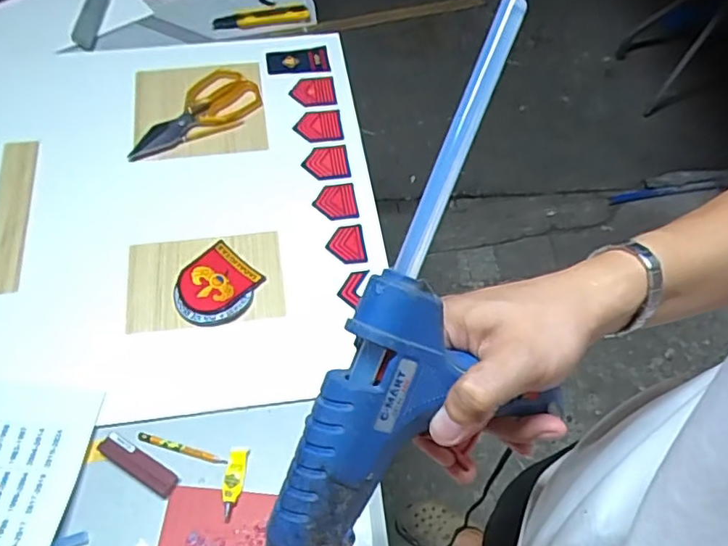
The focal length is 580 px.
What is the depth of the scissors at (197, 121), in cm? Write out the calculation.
Opposite edges: (127, 156), (260, 90)
Actual size across the view ≈ 22.5 cm
Size in pixels = √((260 - 127)² + (156 - 90)²) = 148 px
Depth = focal length × actual size / size in pixels = 580 × 22.5 / 148 = 88.2 cm
